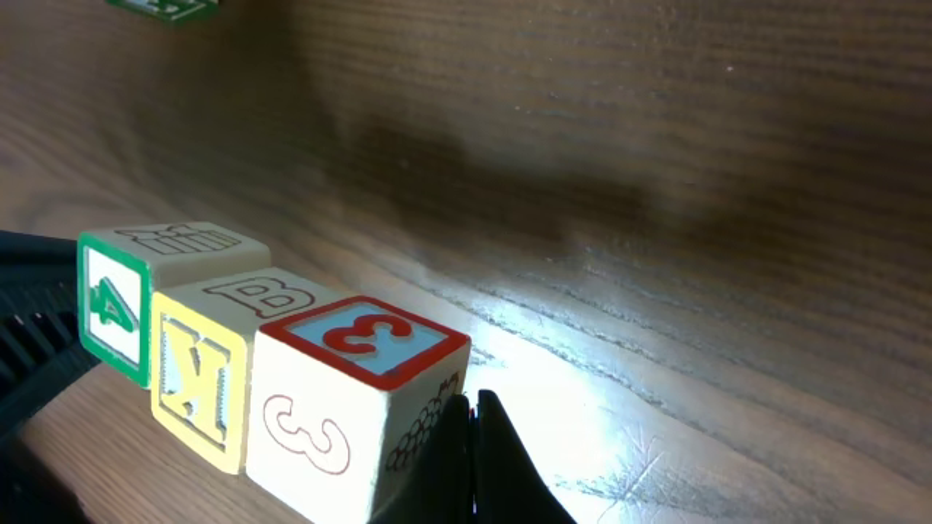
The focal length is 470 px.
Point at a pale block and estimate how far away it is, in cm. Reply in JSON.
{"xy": [357, 364], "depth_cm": 8.4}
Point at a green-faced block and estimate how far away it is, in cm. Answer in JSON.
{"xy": [140, 259], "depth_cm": 10.4}
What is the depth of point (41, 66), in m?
0.254
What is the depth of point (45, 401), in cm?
13.2
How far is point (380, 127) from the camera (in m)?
0.167
